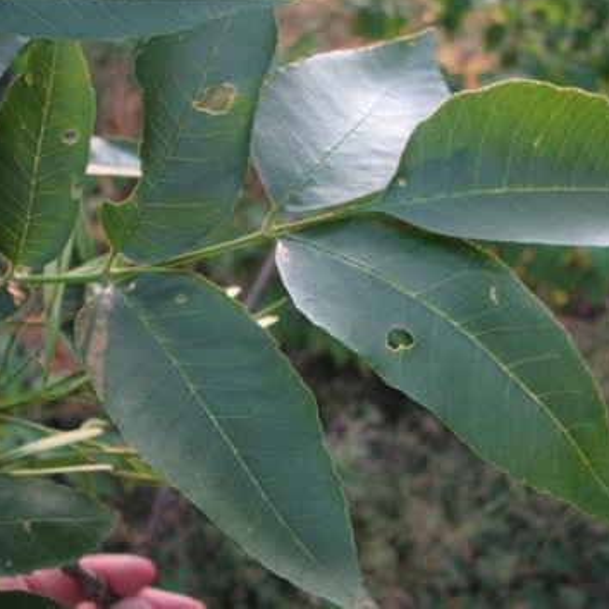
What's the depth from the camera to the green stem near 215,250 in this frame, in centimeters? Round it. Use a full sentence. The depth of the green stem near 215,250 is 38 cm.
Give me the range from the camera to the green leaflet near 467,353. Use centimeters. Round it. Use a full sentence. The image puts the green leaflet near 467,353 at a depth of 35 cm.
